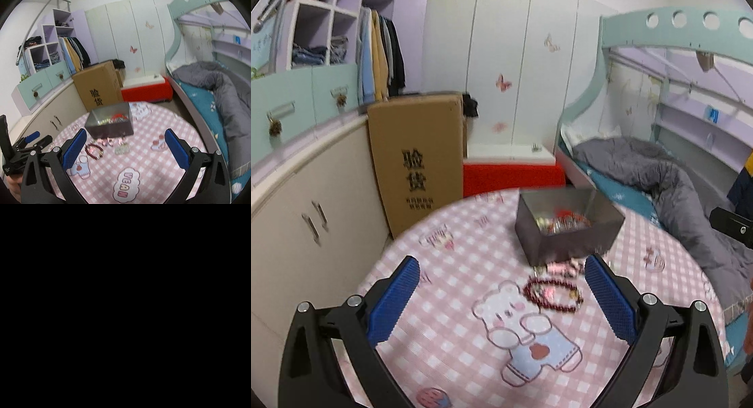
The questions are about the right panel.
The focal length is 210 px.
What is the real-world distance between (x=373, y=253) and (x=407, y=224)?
0.264 meters

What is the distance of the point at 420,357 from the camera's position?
15.7 cm

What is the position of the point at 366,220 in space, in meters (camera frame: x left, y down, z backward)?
(0.637, 0.081, -0.836)

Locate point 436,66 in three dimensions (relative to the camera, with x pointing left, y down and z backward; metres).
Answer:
(0.474, -0.977, -1.210)

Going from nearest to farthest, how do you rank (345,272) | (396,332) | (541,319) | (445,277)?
1. (396,332)
2. (541,319)
3. (445,277)
4. (345,272)

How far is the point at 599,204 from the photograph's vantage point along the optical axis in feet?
1.076

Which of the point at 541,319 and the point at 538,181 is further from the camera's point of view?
the point at 538,181

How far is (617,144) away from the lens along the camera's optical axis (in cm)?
136.4

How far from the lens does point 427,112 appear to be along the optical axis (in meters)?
0.777

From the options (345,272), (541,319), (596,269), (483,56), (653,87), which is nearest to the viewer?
(596,269)

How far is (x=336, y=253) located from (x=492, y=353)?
2.340 ft

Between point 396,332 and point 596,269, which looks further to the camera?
point 396,332

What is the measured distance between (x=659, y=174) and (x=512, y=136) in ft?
3.710

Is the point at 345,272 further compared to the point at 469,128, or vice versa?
the point at 469,128

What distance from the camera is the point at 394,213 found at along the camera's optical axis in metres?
1.037

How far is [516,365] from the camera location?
163 mm

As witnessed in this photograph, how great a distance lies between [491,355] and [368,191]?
95.3 centimetres

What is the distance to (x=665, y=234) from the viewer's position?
1.112ft

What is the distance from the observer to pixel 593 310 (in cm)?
21.7

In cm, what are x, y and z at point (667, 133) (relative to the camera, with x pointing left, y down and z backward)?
(-168.7, -71.2, -155.1)

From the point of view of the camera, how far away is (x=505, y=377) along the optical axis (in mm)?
151

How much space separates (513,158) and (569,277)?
121.5 cm

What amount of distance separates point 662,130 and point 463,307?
2.384 metres
